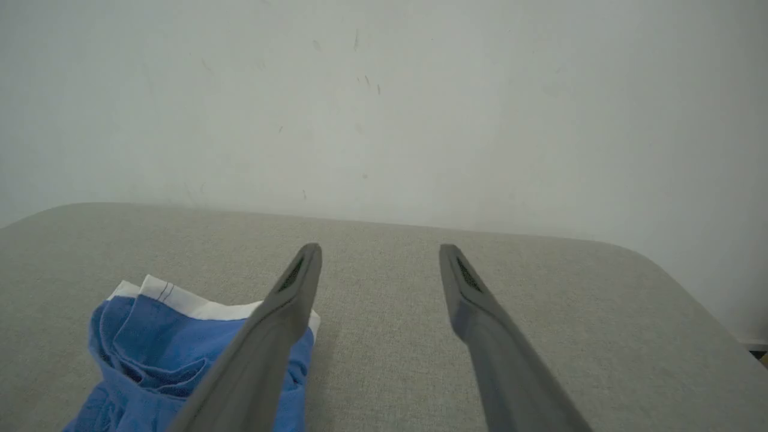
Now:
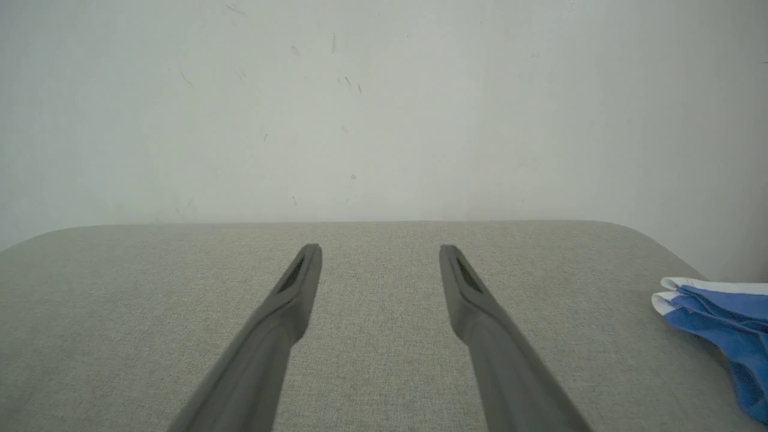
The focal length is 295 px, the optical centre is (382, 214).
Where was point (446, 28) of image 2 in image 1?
[471, 34]
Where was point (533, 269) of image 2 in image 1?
[536, 291]
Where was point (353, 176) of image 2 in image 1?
[364, 176]
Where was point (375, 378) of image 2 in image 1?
[369, 392]
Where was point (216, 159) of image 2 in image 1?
[230, 147]
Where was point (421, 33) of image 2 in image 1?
[445, 38]
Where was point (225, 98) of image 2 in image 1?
[243, 87]
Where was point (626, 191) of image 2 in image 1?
[639, 215]
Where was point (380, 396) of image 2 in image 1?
[372, 410]
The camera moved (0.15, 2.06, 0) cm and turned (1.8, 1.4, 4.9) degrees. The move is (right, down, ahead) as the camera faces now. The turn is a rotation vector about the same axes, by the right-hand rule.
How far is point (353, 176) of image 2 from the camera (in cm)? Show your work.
In image 1: (364, 176)
Lens distortion: small
Corrected for the turn = (364, 176) rotated by (-1.8, -1.4, -4.9) degrees = (354, 187)
Shift in y = 187 - 176 = 11 px
Pixels from centre = 187 - 214 = -27 px
Depth = (focal length * move down - pixels from centre * move ahead) / shift = (295 * 2.06 - (-27) * 0) / 11 = (607.7 - 0) / 11 = 607.7 / 11 = 55.2 cm
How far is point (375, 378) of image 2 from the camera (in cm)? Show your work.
In image 1: (369, 392)
Lens distortion: small
Corrected for the turn = (369, 392) rotated by (-1.8, -1.4, -4.9) degrees = (377, 406)
Shift in y = 406 - 378 = 28 px
Pixels from centre = 406 - 214 = 192 px
Depth = (focal length * move down - pixels from centre * move ahead) / shift = (295 * 2.06 - 192 * 0) / 28 = (607.7 - 0) / 28 = 607.7 / 28 = 21.7 cm
